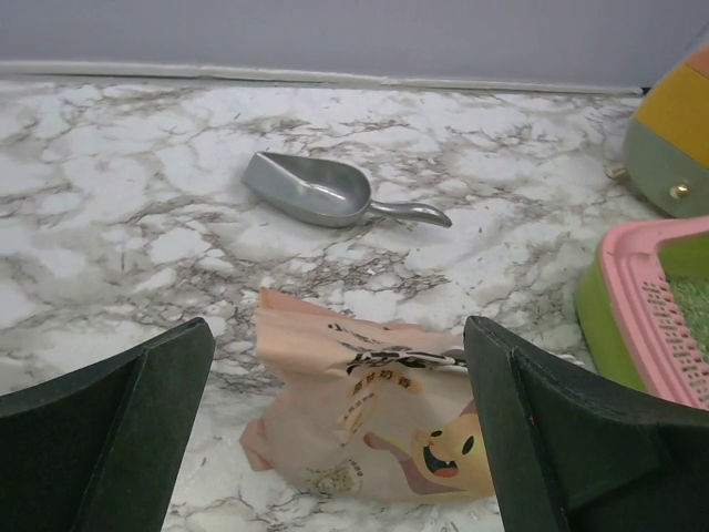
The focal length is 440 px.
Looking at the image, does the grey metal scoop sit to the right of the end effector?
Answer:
Nope
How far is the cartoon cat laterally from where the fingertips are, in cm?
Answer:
Approximately 6.5 cm to the right.
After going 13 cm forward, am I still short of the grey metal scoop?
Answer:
Yep
